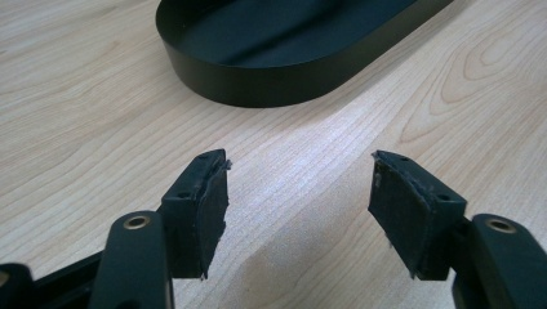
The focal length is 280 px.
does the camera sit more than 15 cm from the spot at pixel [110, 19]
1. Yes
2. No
1. Yes
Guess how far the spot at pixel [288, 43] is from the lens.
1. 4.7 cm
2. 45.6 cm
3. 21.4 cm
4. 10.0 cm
3. 21.4 cm
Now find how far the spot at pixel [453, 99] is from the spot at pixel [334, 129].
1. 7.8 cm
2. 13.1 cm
1. 7.8 cm
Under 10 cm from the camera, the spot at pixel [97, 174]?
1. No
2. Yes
1. No
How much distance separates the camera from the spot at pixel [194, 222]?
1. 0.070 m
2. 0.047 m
1. 0.070 m
